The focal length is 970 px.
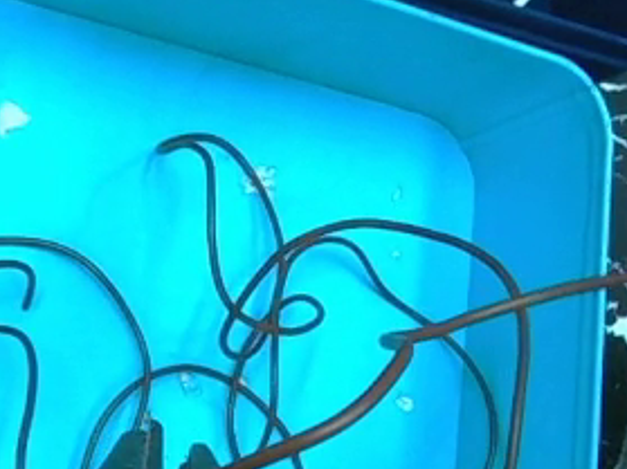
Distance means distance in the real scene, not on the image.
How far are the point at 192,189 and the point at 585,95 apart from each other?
10.6 cm

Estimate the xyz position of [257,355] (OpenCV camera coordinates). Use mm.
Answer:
(-16, 34, 269)

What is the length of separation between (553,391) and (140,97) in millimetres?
136

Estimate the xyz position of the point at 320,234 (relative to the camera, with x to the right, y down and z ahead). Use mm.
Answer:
(1, 0, 282)

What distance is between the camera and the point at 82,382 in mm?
242

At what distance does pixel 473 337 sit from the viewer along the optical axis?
302mm

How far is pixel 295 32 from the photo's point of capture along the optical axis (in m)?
0.258

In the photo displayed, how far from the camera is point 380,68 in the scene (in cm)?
27.9

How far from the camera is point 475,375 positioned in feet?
0.968

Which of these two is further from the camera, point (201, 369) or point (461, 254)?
point (461, 254)

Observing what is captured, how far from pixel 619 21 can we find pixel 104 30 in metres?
0.154

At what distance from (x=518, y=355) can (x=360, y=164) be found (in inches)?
2.83

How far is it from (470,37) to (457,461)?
0.123m

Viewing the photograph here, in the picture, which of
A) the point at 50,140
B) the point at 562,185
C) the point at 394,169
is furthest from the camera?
the point at 394,169

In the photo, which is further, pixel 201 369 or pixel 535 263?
pixel 535 263

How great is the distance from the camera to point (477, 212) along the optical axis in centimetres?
31.4

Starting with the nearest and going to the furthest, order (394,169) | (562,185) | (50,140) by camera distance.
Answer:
(50,140), (562,185), (394,169)

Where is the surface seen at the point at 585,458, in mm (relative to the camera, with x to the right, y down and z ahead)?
(68, 57, 252)

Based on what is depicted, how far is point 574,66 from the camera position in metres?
0.265

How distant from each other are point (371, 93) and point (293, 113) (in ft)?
0.084

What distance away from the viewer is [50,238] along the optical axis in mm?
244

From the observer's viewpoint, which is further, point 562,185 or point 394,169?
point 394,169

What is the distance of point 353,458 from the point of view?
0.278 meters
